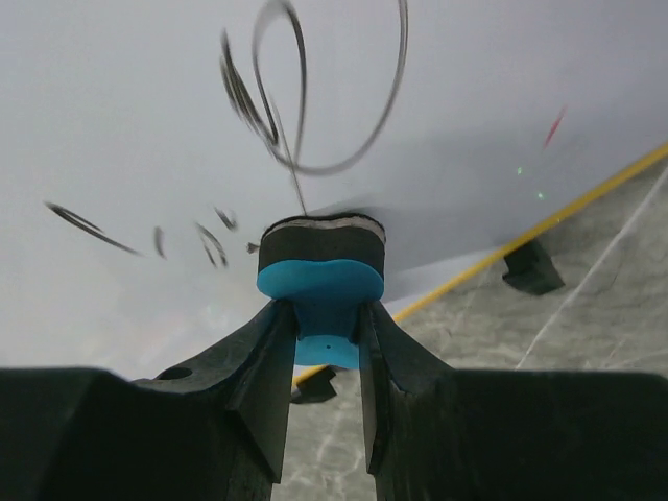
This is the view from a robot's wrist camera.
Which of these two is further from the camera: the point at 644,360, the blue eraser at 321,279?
The point at 644,360 is further.
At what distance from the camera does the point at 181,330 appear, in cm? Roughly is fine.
17 cm or so.
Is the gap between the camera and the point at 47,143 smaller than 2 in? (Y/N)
N
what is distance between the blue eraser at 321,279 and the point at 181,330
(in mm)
approx 79 mm
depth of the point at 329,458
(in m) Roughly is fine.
Looks like 0.32 m.
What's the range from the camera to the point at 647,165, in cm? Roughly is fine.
Around 16 cm.
